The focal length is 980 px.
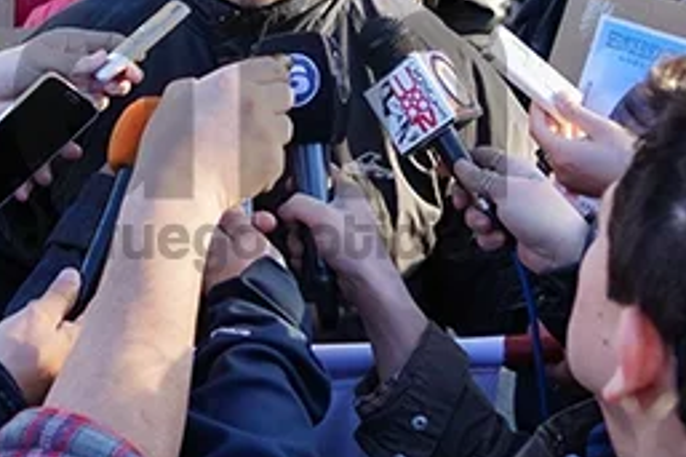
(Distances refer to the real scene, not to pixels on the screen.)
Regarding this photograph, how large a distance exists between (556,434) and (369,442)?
0.83 ft

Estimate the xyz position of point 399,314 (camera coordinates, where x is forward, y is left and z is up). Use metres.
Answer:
(1.45, -0.08, -0.12)

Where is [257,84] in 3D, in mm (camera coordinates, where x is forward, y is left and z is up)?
(1299, 115, 193)

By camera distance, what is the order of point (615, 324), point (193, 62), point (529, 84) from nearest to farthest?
1. point (615, 324)
2. point (529, 84)
3. point (193, 62)

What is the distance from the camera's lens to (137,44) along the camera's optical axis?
1598 mm

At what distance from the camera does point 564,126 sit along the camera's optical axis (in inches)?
65.3

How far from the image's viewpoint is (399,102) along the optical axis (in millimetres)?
1626

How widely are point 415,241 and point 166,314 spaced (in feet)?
3.04

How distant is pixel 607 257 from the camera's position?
3.54 feet

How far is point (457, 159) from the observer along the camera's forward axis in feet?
5.29

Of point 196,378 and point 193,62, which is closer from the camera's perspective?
point 196,378

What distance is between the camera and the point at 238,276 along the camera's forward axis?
1.32 metres

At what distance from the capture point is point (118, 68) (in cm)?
156

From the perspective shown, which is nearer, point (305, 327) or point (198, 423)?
point (198, 423)

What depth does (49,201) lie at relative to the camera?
1933 mm

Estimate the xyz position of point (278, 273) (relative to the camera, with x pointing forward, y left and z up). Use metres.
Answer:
(1.35, 0.09, -0.06)

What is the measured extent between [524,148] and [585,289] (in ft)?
3.46

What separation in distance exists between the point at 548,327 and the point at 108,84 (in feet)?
2.75

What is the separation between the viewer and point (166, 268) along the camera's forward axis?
113cm

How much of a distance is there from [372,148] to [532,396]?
55cm

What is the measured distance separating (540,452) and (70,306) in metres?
0.62

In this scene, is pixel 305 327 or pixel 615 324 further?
pixel 305 327

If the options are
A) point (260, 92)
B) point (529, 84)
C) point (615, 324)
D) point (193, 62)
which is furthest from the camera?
point (193, 62)
